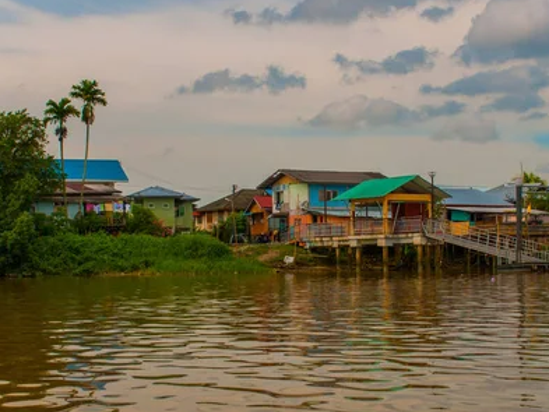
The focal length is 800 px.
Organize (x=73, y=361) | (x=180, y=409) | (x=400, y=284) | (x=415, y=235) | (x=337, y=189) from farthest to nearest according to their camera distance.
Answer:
(x=337, y=189) → (x=415, y=235) → (x=400, y=284) → (x=73, y=361) → (x=180, y=409)

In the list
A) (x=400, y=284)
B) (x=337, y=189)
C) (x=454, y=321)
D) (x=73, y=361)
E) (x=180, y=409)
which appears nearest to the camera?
(x=180, y=409)

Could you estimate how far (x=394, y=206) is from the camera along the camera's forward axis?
51.2 meters

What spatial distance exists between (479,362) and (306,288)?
1908 centimetres

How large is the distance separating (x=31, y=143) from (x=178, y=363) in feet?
115

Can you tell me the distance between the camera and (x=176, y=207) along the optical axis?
6291 centimetres

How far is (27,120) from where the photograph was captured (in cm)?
4392

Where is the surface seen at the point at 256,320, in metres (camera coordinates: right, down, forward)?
(-0.40, 2.54, 17.75)

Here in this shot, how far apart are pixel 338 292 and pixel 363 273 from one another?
16.6 m

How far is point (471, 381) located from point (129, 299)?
55.0 feet

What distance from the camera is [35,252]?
140ft

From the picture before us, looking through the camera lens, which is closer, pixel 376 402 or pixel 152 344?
pixel 376 402

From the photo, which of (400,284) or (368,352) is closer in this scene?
(368,352)

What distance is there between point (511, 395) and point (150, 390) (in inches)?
166

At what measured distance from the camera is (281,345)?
43.8 feet

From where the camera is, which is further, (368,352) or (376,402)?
(368,352)

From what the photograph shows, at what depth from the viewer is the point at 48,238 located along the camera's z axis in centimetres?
4377

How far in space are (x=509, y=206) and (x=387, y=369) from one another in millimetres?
46318

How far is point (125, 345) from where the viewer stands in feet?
44.8

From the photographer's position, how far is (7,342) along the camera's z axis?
14188mm

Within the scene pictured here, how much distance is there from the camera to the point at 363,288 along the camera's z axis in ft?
96.9

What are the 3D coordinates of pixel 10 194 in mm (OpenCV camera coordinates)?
(-13726, -574, 42503)

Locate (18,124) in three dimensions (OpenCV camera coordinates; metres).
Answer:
(-13.62, -4.31, 43.59)
